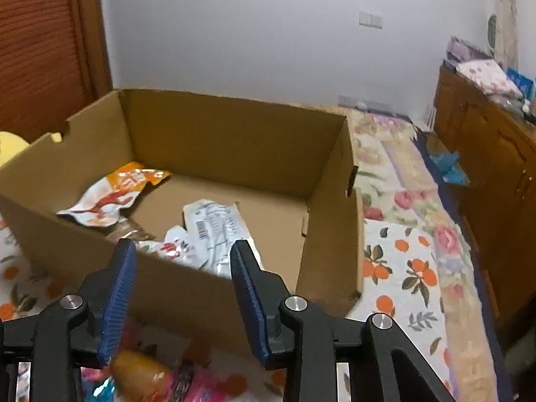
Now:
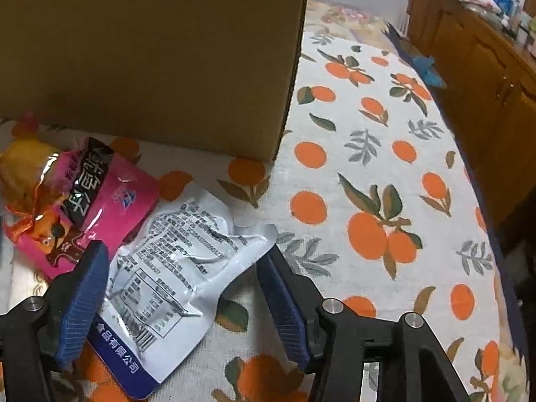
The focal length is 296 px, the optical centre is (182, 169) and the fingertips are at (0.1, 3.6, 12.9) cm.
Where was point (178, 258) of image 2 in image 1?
out of view
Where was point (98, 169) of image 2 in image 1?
[187, 378]
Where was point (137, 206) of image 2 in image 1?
out of view
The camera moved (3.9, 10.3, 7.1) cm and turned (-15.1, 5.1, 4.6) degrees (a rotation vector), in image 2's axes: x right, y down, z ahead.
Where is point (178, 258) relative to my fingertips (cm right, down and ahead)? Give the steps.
Match in image 1: out of view, so can't triangulate
Depth by eye ≈ 11.0 cm
Right of the camera = (x - centre x) × depth / focal length = (178 - 182) × 11.0 / 296 = -0.1 cm
Down from the camera = (y - centre y) × depth / focal length = (258 - 169) × 11.0 / 296 = 3.3 cm
Offset = (right, down, depth) - fingertips = (-0.1, 3.3, 11.0) - (0.1, 3.6, 12.9) = (-0.2, -0.3, -1.9) cm
Between the fingers? yes
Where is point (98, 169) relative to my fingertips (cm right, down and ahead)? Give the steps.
Match in image 1: (187, 378)
Lens distortion: too large to triangulate
Depth by eye ≈ 14.6 cm
Right of the camera = (x - centre x) × depth / focal length = (98 - 182) × 14.6 / 296 = -4.1 cm
Down from the camera = (y - centre y) × depth / focal length = (169 - 169) × 14.6 / 296 = 0.0 cm
Offset = (right, down, depth) - fingertips = (-4.1, 0.0, 14.6) - (0.1, 3.6, 12.9) = (-4.2, -3.6, 1.7) cm
Between the fingers? no
